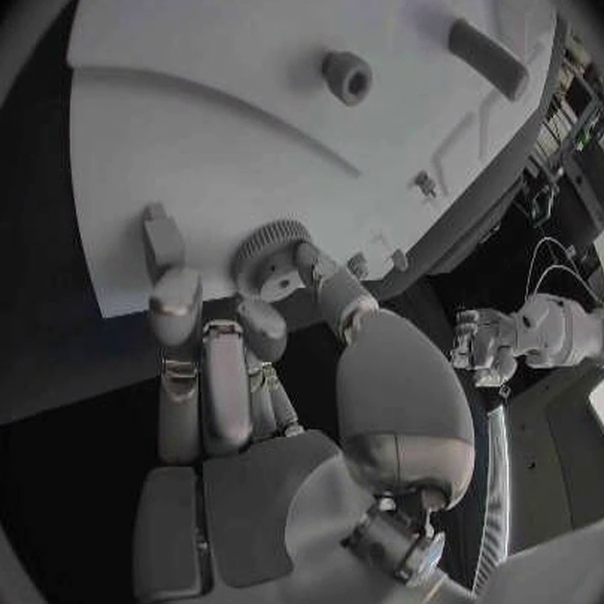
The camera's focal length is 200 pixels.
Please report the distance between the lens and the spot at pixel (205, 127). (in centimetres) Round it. 6 centimetres.
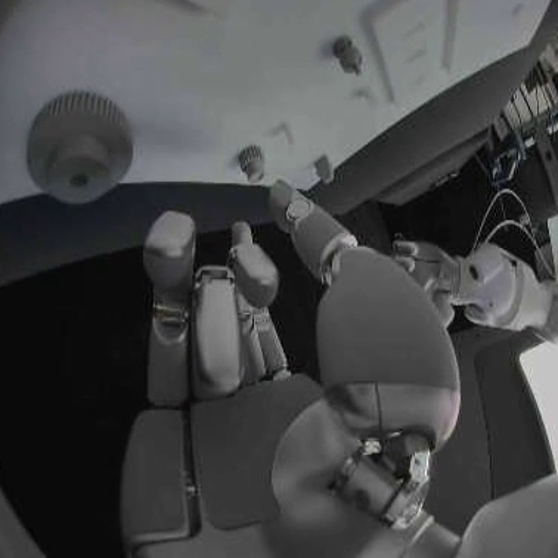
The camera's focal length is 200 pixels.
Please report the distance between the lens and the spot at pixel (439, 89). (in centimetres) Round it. 14 centimetres.
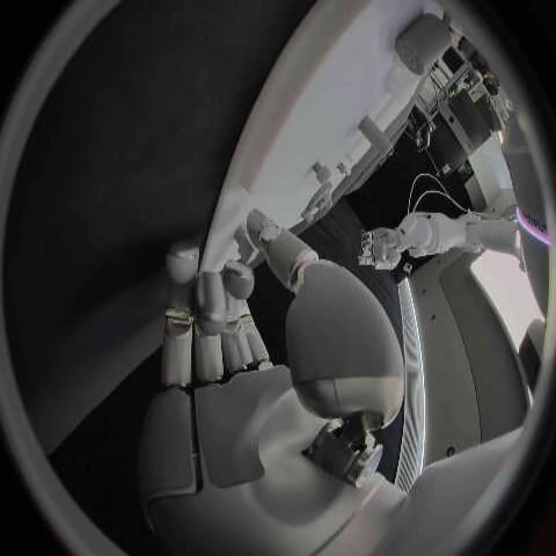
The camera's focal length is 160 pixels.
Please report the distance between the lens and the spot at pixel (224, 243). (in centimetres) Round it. 14 centimetres.
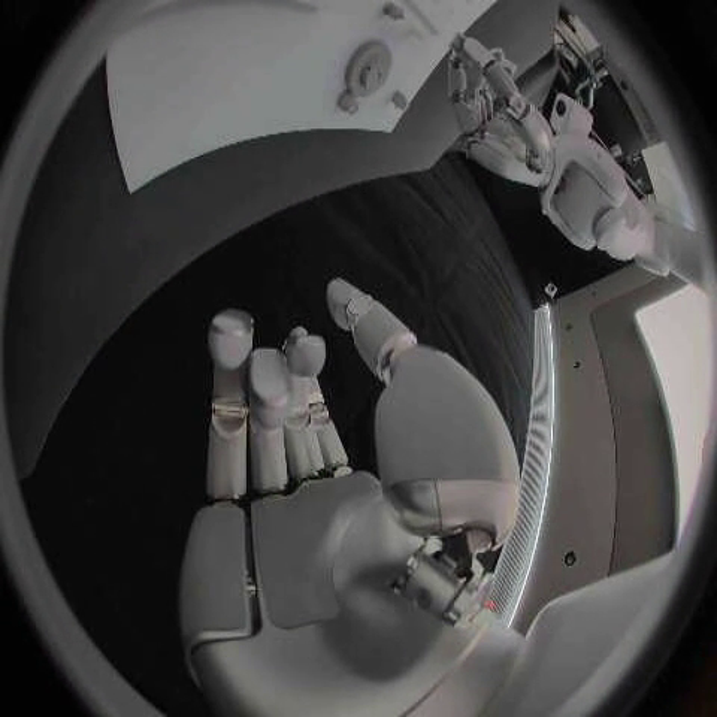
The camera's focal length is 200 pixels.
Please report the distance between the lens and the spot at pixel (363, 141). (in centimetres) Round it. 28 centimetres.
